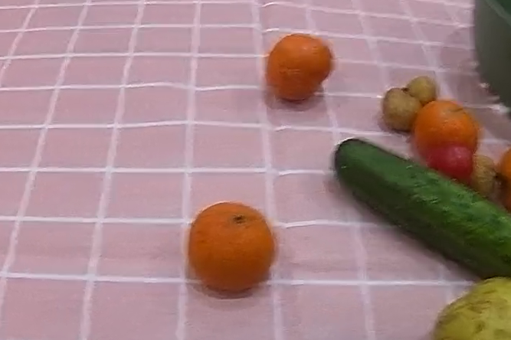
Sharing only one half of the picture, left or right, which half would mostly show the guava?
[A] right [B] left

A

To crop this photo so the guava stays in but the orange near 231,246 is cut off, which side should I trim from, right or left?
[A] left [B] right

A

